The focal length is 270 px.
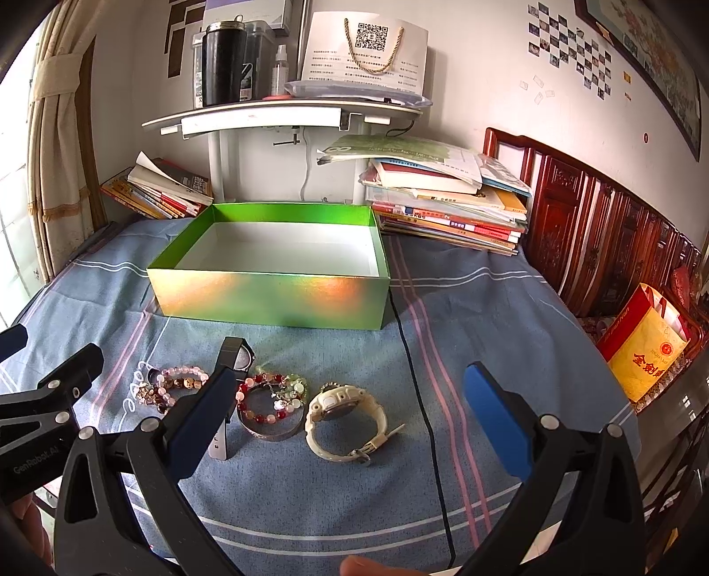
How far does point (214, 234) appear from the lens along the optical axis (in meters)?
0.424

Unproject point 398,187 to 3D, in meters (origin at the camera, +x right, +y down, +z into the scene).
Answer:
(0.082, -0.172, 0.441)

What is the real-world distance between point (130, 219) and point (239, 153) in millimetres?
339

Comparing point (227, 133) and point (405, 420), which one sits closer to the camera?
point (405, 420)

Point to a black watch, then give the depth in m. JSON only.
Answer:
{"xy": [237, 359], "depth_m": 0.231}

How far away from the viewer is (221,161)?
0.590 m

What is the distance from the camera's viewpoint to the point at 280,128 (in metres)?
0.556

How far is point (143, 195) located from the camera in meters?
0.471

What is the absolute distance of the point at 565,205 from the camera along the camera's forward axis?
0.642m

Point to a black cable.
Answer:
(420, 399)

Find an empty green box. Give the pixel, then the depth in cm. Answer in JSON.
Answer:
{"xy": [270, 301], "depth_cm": 27.4}

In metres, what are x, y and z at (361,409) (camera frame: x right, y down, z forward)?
(0.010, 0.106, 0.223)

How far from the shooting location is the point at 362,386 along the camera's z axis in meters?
0.245

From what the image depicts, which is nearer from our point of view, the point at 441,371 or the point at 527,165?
the point at 441,371

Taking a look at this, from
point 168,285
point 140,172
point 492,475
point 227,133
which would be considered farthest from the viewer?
point 227,133

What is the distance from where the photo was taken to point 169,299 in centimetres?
27.1

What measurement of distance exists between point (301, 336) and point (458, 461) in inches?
7.94

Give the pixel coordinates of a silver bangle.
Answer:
[270,405]

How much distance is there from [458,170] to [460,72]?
0.392 m

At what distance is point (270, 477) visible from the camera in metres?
0.166

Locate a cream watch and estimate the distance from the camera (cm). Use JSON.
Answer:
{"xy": [345, 418], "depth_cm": 21.5}

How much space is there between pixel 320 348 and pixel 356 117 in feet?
1.050
